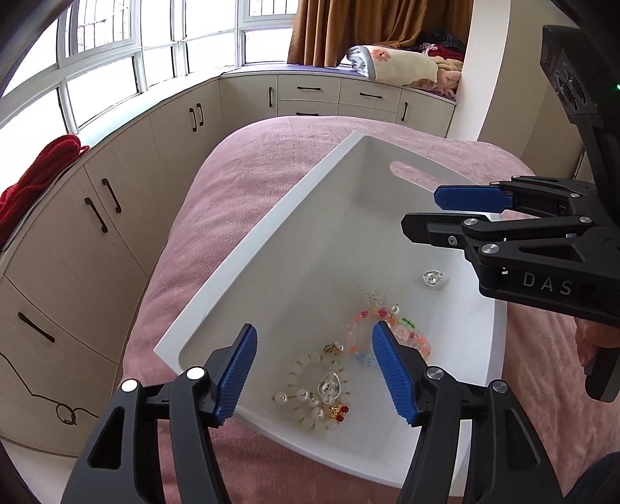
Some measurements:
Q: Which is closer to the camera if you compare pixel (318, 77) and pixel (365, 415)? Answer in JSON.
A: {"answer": "pixel (365, 415)"}
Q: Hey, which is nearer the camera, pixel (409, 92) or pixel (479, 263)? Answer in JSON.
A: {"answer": "pixel (479, 263)"}
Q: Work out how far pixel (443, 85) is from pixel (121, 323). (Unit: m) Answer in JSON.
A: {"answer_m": 1.961}
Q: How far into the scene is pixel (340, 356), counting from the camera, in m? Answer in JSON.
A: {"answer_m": 0.199}
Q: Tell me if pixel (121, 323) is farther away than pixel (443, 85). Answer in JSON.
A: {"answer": false}
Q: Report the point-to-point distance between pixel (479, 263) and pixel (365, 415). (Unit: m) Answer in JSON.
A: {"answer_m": 0.161}
